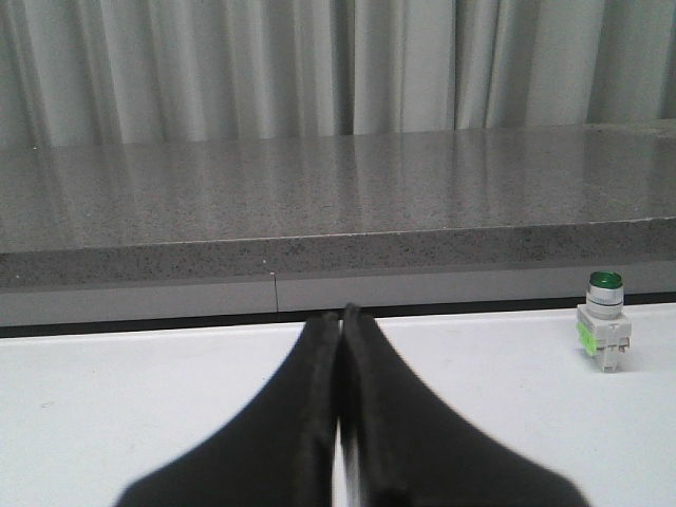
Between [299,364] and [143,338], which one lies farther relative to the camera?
[143,338]

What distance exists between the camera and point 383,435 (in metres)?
0.070

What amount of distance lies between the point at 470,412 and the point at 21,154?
3.418 feet

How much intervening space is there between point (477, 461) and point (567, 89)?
1.185 metres

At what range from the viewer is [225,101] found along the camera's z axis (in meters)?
1.102

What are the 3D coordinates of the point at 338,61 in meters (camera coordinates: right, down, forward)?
(-0.001, -0.340, 1.050)

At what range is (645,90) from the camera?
3.647ft

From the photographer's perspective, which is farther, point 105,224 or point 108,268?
point 105,224

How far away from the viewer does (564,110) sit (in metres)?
1.119

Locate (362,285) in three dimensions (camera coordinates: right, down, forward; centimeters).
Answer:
(2.5, 5.8, 54.1)

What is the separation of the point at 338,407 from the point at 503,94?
1084 millimetres

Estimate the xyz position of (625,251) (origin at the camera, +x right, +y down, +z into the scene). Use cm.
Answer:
(28.7, 2.2, 52.3)

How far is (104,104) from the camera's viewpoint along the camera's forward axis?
3.676 feet

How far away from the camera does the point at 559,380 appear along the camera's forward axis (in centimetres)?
43.5

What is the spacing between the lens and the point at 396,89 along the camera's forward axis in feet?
3.562

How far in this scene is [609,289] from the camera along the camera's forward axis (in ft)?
1.380

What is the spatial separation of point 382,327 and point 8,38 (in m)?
1.006

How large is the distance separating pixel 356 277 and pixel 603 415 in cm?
24.8

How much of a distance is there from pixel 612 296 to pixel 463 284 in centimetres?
14.9

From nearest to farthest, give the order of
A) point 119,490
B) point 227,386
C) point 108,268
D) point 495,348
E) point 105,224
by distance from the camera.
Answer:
point 119,490
point 227,386
point 495,348
point 108,268
point 105,224

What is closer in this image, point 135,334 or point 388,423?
point 388,423

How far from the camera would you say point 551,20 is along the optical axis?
1.070 m

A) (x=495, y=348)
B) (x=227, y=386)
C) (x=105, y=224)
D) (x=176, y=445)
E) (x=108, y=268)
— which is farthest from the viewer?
(x=105, y=224)
